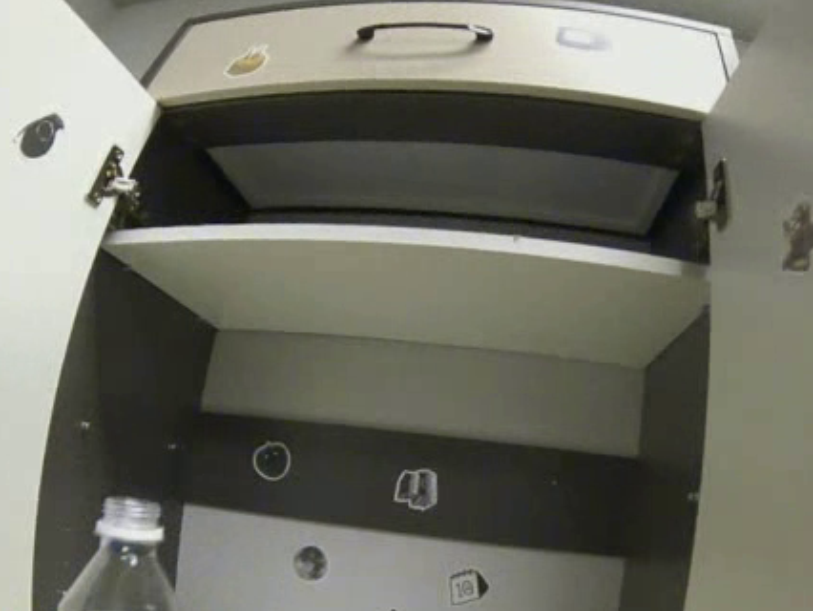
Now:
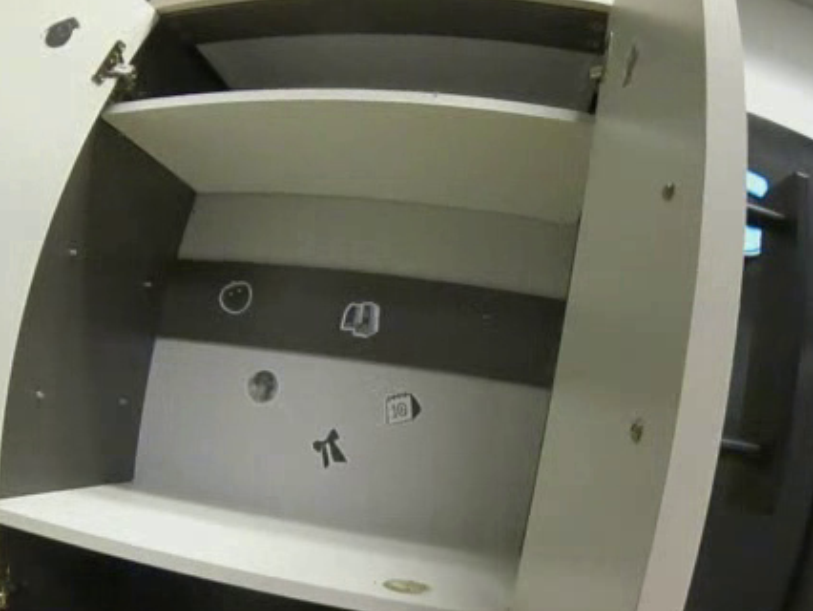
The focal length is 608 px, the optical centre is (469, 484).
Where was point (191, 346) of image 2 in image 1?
[226, 516]
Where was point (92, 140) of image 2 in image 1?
[94, 279]
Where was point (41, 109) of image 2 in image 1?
[32, 248]
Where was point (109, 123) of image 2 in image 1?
[113, 255]
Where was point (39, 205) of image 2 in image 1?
[35, 375]
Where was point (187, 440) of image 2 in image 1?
out of view
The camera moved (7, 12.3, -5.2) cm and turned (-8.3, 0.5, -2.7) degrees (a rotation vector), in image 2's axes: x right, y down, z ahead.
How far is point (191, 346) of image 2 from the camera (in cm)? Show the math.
Match in image 1: (226, 516)
Lens distortion: too large to triangulate
Depth by eye ≈ 66.7 cm
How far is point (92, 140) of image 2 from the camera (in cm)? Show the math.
Match in image 1: (94, 279)
Lens distortion: too large to triangulate
Depth by eye ≈ 40.8 cm
